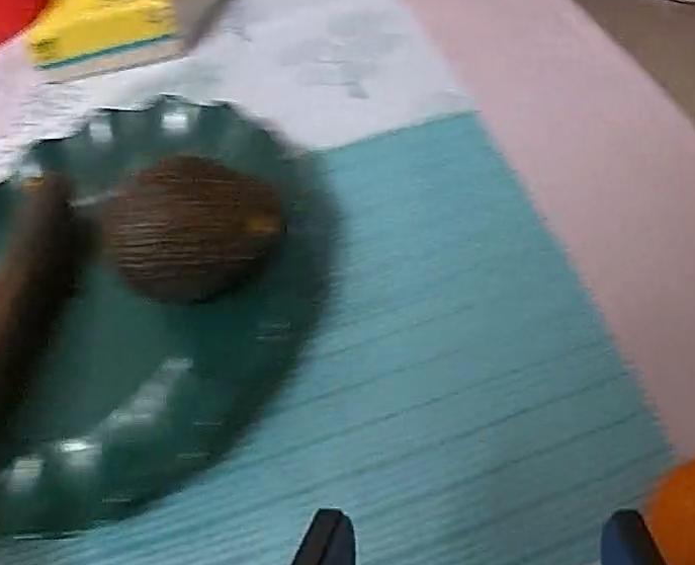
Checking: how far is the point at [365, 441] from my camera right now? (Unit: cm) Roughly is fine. Around 22 centimetres.
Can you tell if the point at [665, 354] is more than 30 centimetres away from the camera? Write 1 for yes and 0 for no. 0
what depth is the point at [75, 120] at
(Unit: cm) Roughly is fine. 39 centimetres or so.
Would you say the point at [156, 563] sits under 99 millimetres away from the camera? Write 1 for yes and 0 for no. 0
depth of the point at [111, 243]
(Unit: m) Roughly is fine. Maybe 0.24 metres.
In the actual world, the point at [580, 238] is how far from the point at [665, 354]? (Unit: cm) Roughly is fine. 7 centimetres
